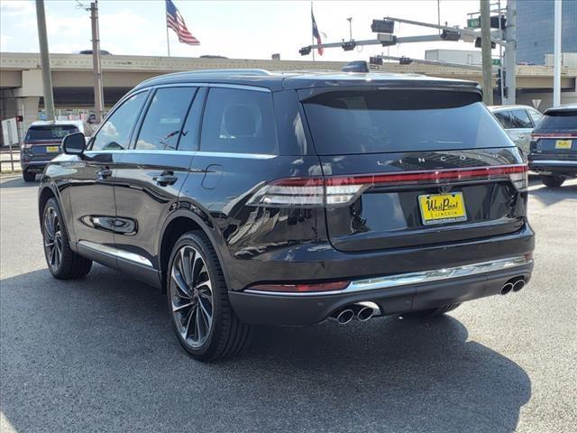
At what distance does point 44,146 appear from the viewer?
21609mm

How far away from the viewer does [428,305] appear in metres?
3.93

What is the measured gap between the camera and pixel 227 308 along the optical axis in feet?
13.6

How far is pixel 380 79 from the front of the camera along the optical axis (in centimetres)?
414

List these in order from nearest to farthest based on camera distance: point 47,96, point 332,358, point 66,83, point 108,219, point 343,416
point 343,416 < point 332,358 < point 108,219 < point 47,96 < point 66,83

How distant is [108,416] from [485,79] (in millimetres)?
23025

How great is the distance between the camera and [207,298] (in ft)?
14.4

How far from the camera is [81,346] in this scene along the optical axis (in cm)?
490

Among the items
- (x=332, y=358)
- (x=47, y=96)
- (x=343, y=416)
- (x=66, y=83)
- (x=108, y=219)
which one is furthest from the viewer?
(x=66, y=83)

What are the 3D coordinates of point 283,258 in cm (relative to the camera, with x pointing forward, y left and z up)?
(372, 3, -23)

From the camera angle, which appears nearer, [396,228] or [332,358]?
[396,228]

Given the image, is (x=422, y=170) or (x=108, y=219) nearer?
(x=422, y=170)

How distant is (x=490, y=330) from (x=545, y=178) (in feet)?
36.3

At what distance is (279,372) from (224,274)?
2.44 feet

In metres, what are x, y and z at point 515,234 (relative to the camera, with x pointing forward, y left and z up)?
(4.30, -1.41, -0.11)

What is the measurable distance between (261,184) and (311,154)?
33cm

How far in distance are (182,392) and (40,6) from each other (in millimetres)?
25734

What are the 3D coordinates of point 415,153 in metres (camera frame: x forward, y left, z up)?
(3.93, -0.72, 0.36)

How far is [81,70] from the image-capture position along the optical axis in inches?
2026

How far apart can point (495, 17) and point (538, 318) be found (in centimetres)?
2506

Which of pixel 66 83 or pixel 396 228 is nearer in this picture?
pixel 396 228

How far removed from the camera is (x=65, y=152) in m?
6.31

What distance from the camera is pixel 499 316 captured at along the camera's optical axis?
17.7ft
